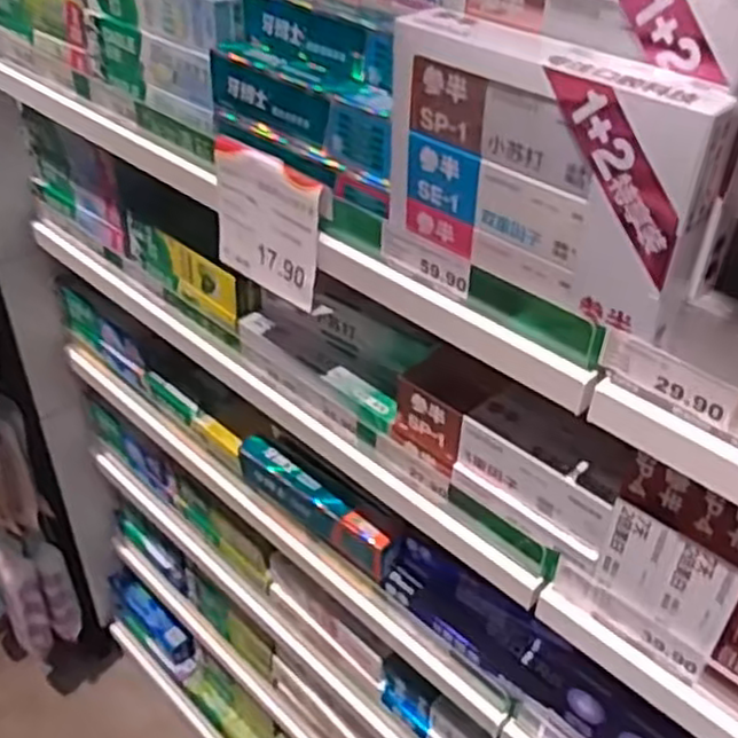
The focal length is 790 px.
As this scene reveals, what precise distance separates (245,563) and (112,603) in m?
0.680

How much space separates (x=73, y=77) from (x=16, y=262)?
413 millimetres

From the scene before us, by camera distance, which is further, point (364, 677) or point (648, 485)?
point (364, 677)

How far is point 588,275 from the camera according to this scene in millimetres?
513

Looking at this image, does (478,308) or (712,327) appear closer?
(712,327)

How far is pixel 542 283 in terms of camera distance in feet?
1.787

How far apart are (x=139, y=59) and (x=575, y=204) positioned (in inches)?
21.39

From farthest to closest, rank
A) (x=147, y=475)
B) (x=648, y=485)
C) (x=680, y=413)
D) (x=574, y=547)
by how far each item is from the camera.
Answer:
(x=147, y=475)
(x=574, y=547)
(x=648, y=485)
(x=680, y=413)

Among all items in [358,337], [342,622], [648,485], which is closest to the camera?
[648,485]

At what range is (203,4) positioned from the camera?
0.731 m

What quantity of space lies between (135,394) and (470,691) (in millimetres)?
677

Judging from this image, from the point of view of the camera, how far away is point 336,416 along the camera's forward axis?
810 millimetres

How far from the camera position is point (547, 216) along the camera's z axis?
51.3 cm

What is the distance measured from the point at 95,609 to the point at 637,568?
4.758 ft

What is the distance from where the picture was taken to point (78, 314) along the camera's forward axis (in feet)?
4.209

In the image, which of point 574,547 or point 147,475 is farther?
point 147,475

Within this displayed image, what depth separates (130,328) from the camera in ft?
3.837

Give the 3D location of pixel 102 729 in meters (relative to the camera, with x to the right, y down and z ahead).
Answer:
(-0.585, 0.793, 1.748)

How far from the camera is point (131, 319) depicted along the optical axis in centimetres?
116.9

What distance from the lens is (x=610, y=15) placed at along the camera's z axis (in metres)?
0.475

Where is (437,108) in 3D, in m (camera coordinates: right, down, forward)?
(0.047, -0.178, 0.540)

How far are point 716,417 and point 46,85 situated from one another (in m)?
0.862

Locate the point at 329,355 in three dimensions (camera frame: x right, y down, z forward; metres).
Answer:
(-0.042, -0.014, 0.840)
